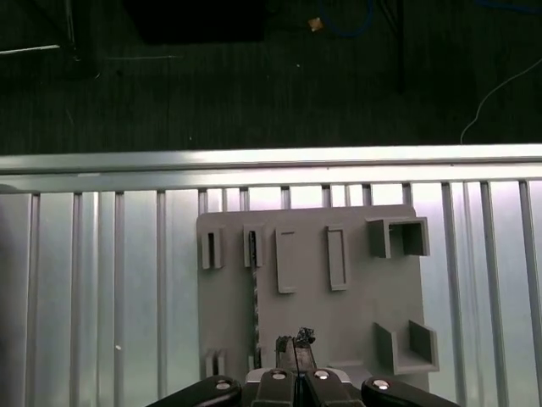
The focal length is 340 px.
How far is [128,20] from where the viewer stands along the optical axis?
3.856 ft

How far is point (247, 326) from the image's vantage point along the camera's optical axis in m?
0.306

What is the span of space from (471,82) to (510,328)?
1.188m

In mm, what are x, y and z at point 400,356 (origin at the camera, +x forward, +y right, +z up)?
(290, 113, -129)

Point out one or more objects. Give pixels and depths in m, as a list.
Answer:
- grey holder [356, 314]: 0.309 m

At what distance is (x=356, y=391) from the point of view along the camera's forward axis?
0.357 feet

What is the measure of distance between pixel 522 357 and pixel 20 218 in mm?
495

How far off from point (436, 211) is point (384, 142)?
0.912m

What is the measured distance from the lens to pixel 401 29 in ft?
3.612

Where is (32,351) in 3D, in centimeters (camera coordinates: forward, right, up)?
(30.5, -21.8, -13.2)

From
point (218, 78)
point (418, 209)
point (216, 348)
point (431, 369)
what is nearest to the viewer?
point (431, 369)

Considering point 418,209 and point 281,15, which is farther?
point 281,15

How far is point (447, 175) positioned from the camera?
13.04 inches

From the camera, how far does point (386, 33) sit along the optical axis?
1220mm

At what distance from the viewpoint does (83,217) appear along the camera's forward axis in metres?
0.317

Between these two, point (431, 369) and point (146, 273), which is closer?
point (431, 369)

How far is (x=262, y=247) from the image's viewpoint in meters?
0.303

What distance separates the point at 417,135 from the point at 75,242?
1.158 m
